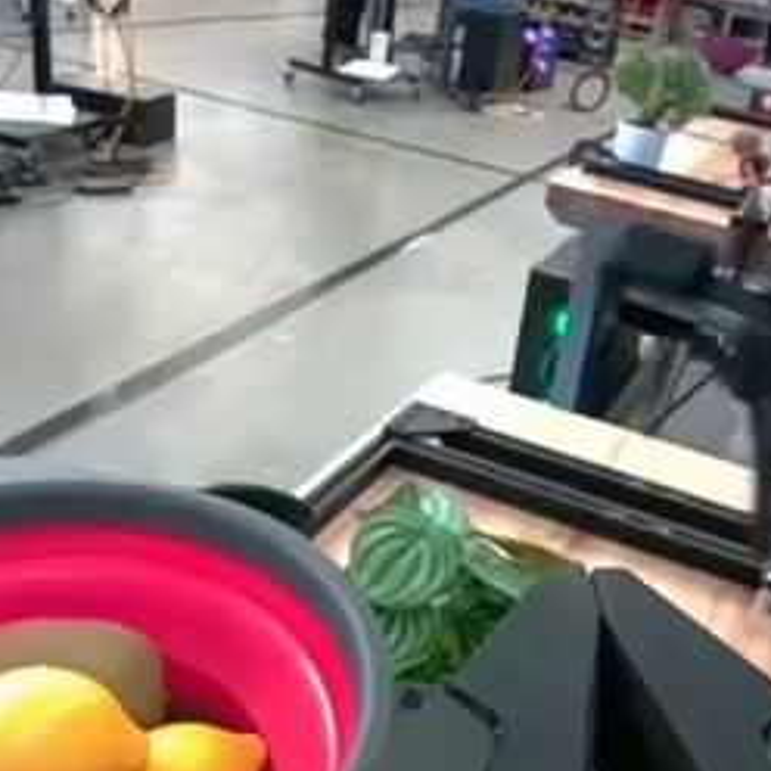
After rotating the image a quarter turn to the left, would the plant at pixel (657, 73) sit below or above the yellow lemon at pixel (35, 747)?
Above.
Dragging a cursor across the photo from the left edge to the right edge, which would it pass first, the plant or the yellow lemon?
The yellow lemon.
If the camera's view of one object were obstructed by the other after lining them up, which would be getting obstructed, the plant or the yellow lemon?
The plant.
